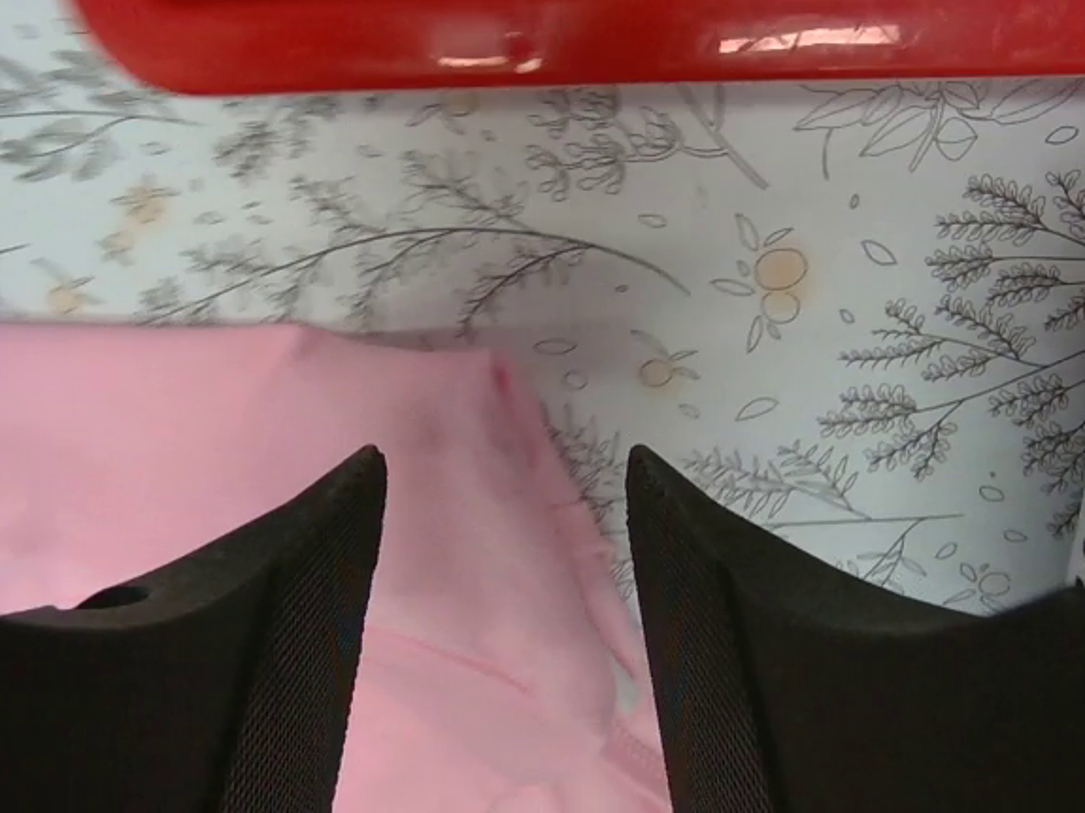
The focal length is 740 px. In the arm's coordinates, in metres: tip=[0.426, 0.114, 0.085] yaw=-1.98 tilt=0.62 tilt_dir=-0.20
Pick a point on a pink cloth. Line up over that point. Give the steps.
Pink cloth: at (80, 455)
Going straight down, the gripper lands at: (540, 378)
Offset right in the image ≈ -0.150 m
Offset up in the image ≈ -0.032 m
Image right, in the arm's axes = (cos(yaw), sin(yaw)) = (cos(-1.98), sin(-1.98)) = (-0.398, -0.917)
Image up, in the arm's axes = (-sin(yaw), cos(yaw)) = (0.917, -0.398)
Move = offset right * image right + offset up * image up = -0.150 * (-0.398, -0.917) + (-0.032) * (0.917, -0.398) = (0.030, 0.150) m
Goal = tip + move = (0.426, 0.114) + (0.030, 0.150) = (0.456, 0.264) m
Length of the move = sqrt(0.030^2 + 0.150^2) = 0.153 m
Already lined up (within 0.02 m)? 0.153 >= 0.02, so no
